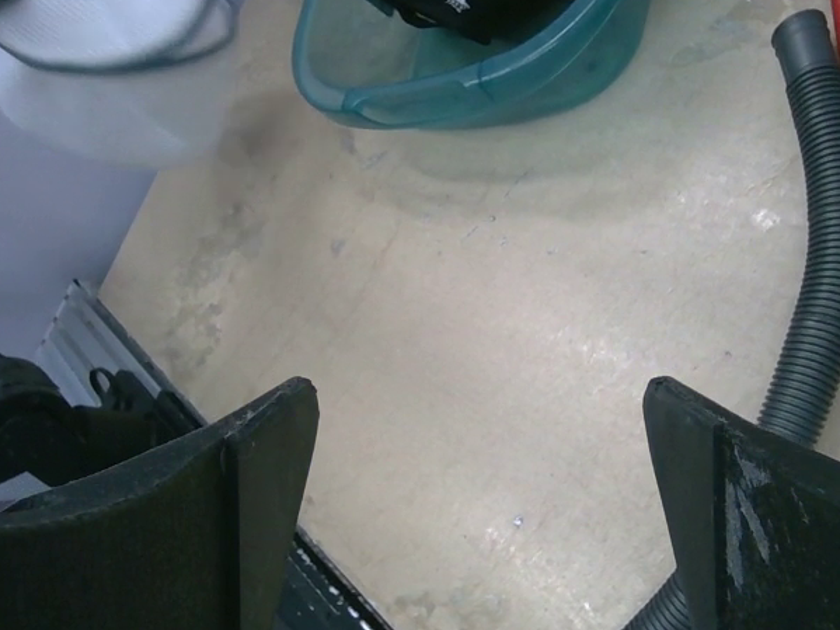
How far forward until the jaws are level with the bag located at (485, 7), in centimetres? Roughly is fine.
29 centimetres
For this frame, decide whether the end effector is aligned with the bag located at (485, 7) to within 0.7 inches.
no
